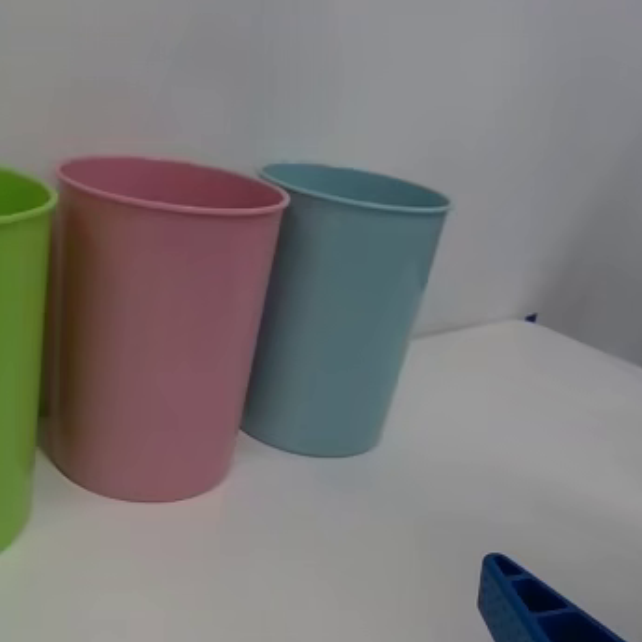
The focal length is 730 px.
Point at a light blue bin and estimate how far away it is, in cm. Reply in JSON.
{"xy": [348, 283], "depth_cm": 57.1}
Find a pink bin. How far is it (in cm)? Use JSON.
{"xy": [155, 304], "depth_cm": 46.7}
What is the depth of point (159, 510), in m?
0.53
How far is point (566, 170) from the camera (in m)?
0.99
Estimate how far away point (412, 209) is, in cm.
57.6
